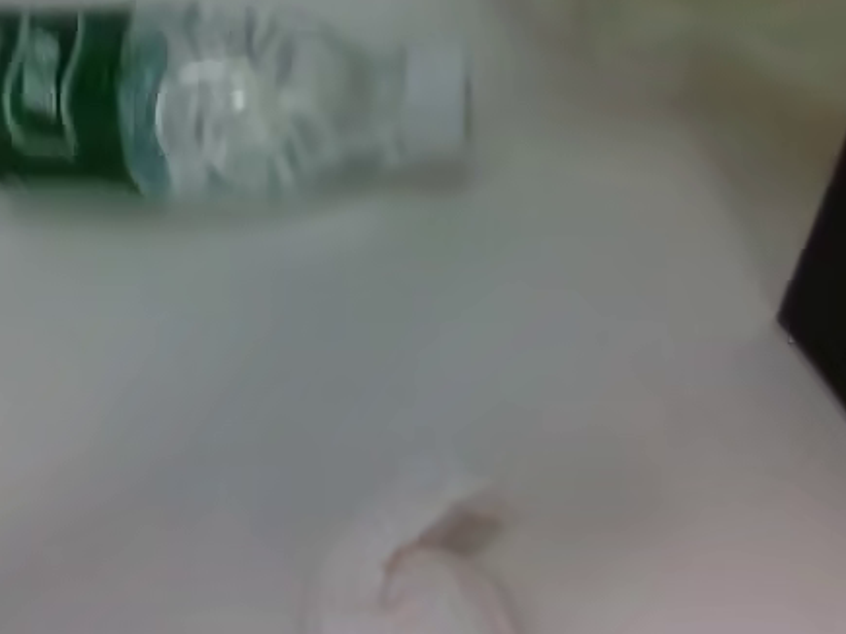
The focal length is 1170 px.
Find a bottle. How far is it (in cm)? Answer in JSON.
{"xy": [164, 100], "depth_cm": 33.6}
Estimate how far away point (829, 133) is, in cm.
35.2
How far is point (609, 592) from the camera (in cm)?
28.9
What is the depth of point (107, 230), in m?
0.373
